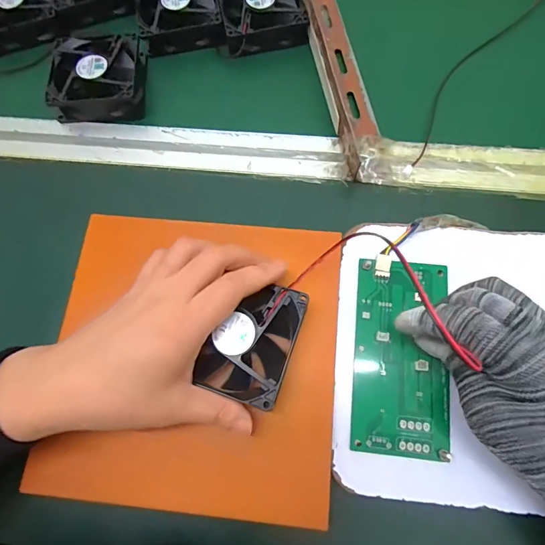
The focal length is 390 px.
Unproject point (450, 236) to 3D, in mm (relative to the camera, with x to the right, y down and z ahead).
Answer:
(138, -28, 302)

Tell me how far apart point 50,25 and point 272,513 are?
18.86 inches

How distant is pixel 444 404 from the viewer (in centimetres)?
26.6

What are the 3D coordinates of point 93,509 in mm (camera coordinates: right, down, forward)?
(-134, 177, 291)

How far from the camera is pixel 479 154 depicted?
34.0cm

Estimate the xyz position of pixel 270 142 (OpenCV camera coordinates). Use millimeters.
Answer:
(-2, -118, 355)

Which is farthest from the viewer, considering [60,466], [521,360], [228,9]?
[228,9]

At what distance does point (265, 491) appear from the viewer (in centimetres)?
25.1

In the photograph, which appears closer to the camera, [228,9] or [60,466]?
[60,466]

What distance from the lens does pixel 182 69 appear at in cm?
39.2

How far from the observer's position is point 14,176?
43.7 cm

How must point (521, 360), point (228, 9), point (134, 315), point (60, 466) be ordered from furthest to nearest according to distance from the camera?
point (228, 9) → point (60, 466) → point (134, 315) → point (521, 360)

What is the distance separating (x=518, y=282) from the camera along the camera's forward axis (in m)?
0.297

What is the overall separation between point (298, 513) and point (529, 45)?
1.806ft

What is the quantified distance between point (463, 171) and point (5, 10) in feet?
1.518

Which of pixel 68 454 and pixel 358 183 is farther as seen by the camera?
pixel 358 183

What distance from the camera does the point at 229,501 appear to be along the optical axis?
252 millimetres

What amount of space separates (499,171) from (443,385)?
19.3 cm

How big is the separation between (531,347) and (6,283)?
567mm

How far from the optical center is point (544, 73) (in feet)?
1.522

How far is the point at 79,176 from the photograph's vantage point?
54.1 centimetres

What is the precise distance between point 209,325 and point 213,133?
0.663 feet

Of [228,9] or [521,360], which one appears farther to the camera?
[228,9]
